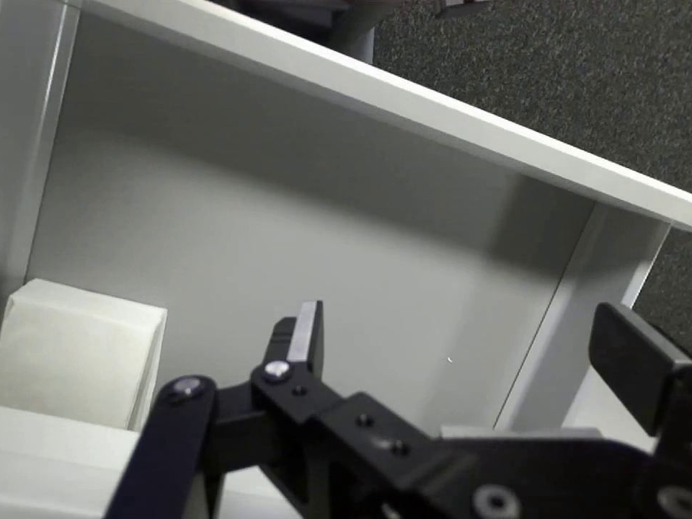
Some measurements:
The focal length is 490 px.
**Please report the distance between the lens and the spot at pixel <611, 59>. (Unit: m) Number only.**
1.203

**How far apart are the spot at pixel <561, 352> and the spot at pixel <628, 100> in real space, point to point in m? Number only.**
1.029

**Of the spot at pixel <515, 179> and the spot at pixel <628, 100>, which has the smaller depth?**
spot at pixel <515, 179>

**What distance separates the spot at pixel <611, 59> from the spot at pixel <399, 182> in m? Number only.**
1.056

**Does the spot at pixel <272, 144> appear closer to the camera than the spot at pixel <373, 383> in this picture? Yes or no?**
yes

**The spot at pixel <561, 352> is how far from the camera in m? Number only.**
0.492

